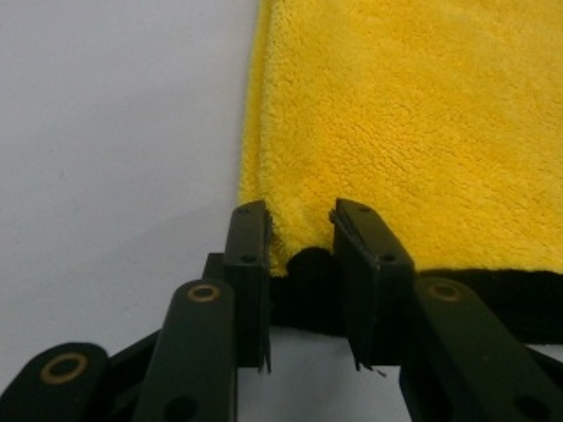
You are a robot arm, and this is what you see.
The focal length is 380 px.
### The spot at column 505, row 69 is how far from the camera?
A) 8.9 cm B) 14.9 cm
B

### Which is the more distant of the spot at column 555, row 287 and the cloth at column 453, row 132?
A) the cloth at column 453, row 132 B) the spot at column 555, row 287
A

### the spot at column 97, row 356 or the spot at column 55, row 48 nearer to camera
A) the spot at column 97, row 356 B) the spot at column 55, row 48
A

### How far away does the spot at column 164, row 218 sit from the point where this was shot?
A) 6.8 cm B) 11.7 cm C) 2.3 cm D) 4.0 cm
B

### Range to the spot at column 535, row 338?
A) 19.0 cm B) 9.5 cm C) 4.8 cm
B

